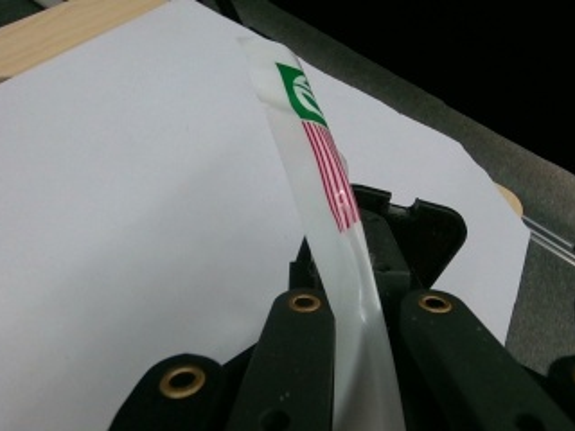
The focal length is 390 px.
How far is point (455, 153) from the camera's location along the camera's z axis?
1.408 feet

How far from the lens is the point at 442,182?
1.318 feet

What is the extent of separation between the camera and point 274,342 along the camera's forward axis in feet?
0.21

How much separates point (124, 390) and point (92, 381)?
21 millimetres

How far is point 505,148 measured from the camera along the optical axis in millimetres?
1448

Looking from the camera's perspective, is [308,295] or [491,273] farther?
[491,273]

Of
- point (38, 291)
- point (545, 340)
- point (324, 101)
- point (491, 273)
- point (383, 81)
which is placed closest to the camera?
point (38, 291)

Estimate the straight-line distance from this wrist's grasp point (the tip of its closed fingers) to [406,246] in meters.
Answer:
0.09

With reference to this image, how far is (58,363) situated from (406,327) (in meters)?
0.27

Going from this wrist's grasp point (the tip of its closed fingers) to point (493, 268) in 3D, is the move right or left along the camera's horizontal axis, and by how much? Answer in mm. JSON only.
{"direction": "right", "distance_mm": 177}

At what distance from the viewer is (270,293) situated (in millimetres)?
309

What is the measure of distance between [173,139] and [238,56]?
14.8 cm

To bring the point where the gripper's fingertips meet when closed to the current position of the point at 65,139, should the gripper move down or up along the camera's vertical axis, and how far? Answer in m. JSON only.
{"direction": "up", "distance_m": 0.076}

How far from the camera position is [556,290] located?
1.14 meters

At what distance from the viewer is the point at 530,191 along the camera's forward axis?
1352mm

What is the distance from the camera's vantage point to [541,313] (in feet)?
3.59

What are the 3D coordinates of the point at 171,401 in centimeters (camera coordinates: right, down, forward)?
(-1.6, 2.6, 5.4)

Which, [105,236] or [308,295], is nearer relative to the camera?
[308,295]

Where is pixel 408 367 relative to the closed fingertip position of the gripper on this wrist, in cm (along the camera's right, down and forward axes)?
(0.5, 1.9, -4.6)

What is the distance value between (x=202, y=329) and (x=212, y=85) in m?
0.27

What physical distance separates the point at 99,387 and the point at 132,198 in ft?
0.48

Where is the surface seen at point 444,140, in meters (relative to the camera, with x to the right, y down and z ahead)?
(0.181, -0.086, 0.437)

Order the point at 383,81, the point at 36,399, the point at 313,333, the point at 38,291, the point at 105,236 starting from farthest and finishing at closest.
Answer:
the point at 383,81 > the point at 105,236 > the point at 38,291 > the point at 36,399 > the point at 313,333

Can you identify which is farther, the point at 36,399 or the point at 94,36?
the point at 94,36

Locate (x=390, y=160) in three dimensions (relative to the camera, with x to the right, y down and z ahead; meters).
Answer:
(0.110, -0.058, 0.407)

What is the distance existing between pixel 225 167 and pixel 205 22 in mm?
230

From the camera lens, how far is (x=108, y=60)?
42.1 cm
